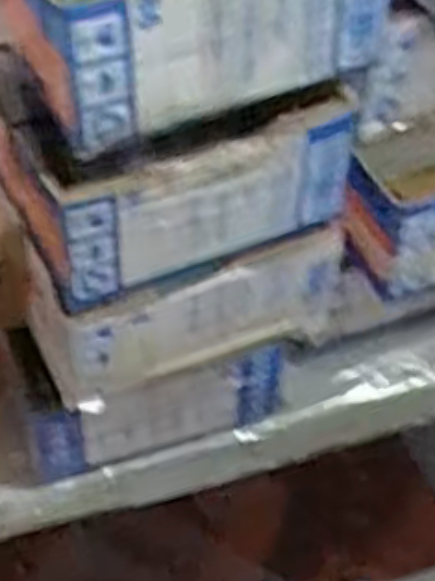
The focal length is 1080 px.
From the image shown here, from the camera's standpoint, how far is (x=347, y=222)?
1.916 feet

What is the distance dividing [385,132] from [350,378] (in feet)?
0.558

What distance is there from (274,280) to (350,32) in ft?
0.450

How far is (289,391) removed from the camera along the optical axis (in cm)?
71.0

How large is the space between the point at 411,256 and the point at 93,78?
0.833 ft

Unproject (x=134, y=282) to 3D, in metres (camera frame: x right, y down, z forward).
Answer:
(-0.042, -0.004, 0.542)

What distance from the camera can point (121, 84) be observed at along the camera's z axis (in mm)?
460

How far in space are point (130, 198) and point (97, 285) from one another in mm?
60

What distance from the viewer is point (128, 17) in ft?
1.430

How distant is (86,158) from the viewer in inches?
18.83

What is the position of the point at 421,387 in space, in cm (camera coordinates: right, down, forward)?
(13.4, 6.5, 72.7)

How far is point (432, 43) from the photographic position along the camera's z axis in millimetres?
586

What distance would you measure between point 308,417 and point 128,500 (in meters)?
0.128

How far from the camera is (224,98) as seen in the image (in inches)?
19.15

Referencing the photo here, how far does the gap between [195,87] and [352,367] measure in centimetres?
30.2

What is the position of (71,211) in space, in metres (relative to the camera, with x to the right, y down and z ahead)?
(-0.065, -0.035, 0.480)

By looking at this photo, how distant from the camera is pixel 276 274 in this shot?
0.571m

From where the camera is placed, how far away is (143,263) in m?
0.535
